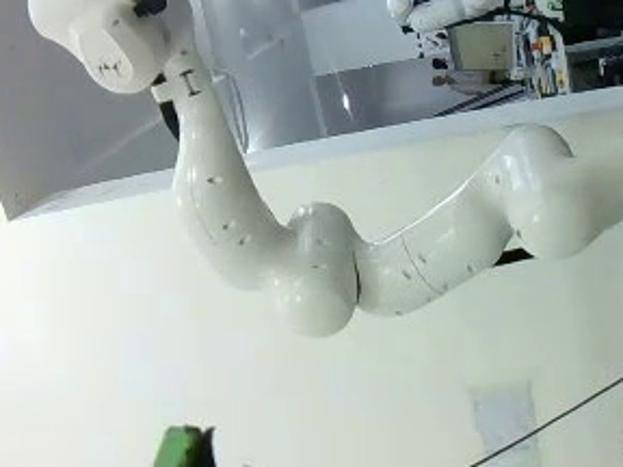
Operator: How far away does the surface at (481,342) sit from the point where this was shot? (Unit: metres) Reply in plain English.
Robot: Measured from the camera, the surface at (481,342) is 2.14 m away.
Operator: Is it the case that the surface at (498,439) is closer to the camera than the surface at (325,16)?
Robot: Yes
Operator: If you measured from the camera, how much farther would the surface at (425,180) be than the surface at (65,11)? (Unit: metres) Reply in plain English.
Robot: The range offset of the surface at (425,180) beyond the surface at (65,11) is 1.20 m.
Operator: What's the range from the camera to the surface at (37,48)? (Unit: metres) Reply in plain English.
Robot: From where the picture was taken, the surface at (37,48) is about 2.68 m away.
Operator: What's the camera depth reading for the surface at (611,392)? (Unit: metres) Reply in plain English.
Robot: The depth of the surface at (611,392) is 2.10 m.
Operator: Between the surface at (498,439) and the surface at (481,342), how far is it? (Unit: metres) Reply in plain English.
Robot: The surface at (481,342) and the surface at (498,439) are 0.35 m apart.
Operator: Using depth, how far is the surface at (325,16) from the surface at (425,180)? (Unit: metres) Reply in plain English.
Robot: The 3D distance between the surface at (325,16) and the surface at (425,180) comes to 4.41 m.
